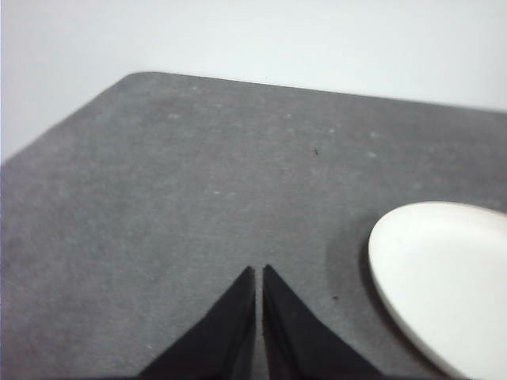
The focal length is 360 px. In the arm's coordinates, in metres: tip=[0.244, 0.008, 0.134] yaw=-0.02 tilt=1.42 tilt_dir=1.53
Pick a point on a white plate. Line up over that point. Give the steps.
White plate: pixel (447, 277)
Going straight down, the gripper lands: below the picture
Error right in the picture ≈ 0.168 m
Error up in the picture ≈ 0.134 m
Picture right, in the arm's axes = (cos(yaw), sin(yaw)) = (cos(-0.02), sin(-0.02)) = (1.000, -0.020)
Picture up, in the arm's axes = (-sin(yaw), cos(yaw)) = (0.020, 1.000)
Move = error right · picture right + error up · picture up = 0.168 · (1.000, -0.020) + 0.134 · (0.020, 1.000) = (0.171, 0.131) m
Target = tip + move = (0.244, 0.008) + (0.171, 0.131) = (0.415, 0.139) m
Distance to move = √(0.171² + 0.131²) = 0.215 m
Lined up before the move (within 0.02 m)? 0.215 ≥ 0.02, so no
